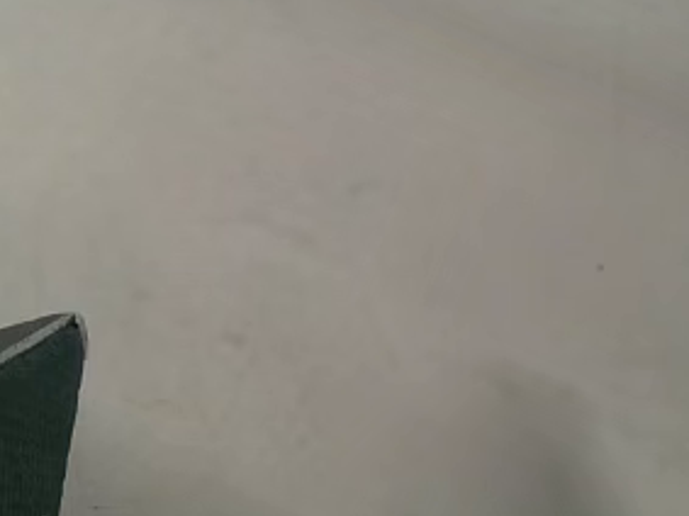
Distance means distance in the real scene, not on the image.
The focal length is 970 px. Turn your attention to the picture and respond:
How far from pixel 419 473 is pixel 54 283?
54 mm

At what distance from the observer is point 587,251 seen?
14.4cm

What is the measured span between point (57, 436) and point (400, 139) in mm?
81

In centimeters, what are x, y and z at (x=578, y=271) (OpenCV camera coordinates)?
(3.4, 0.2, 14.2)

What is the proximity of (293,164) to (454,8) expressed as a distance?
0.171 ft

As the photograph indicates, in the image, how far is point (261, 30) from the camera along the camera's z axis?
0.169m

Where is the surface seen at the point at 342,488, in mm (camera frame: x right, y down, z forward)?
(0, 28, 115)

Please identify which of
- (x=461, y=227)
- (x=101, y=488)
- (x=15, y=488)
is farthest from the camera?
(x=461, y=227)

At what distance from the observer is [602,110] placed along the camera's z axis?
16.5 centimetres

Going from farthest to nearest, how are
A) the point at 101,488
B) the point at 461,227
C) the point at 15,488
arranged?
the point at 461,227 > the point at 101,488 > the point at 15,488

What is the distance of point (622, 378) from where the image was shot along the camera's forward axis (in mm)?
130

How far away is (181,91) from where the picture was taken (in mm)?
156

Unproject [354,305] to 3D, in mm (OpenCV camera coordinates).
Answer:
(1, 7, 133)

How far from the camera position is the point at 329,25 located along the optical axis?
0.172 meters

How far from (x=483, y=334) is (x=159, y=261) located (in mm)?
46

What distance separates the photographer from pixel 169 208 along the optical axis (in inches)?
5.52

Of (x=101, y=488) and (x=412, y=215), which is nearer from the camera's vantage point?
(x=101, y=488)

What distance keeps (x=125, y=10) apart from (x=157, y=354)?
0.236 feet

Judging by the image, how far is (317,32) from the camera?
170 millimetres

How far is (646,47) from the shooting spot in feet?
0.586

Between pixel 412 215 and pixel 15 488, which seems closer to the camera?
pixel 15 488

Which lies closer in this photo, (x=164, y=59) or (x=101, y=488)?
(x=101, y=488)
